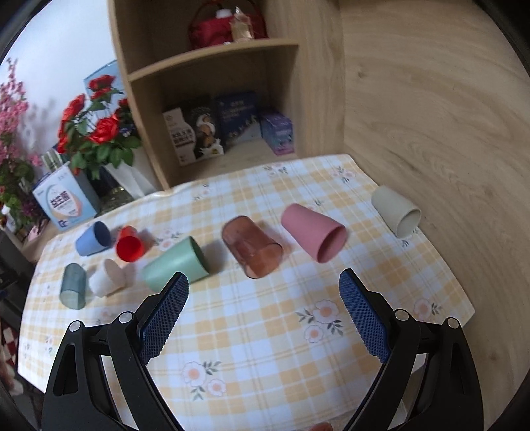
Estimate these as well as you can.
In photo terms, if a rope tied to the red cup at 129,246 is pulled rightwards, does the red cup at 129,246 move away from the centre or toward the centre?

toward the centre

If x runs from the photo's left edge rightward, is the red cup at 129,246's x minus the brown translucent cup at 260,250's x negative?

yes

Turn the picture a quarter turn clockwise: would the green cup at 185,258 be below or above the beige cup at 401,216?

above

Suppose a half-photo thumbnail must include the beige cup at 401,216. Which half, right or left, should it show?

right

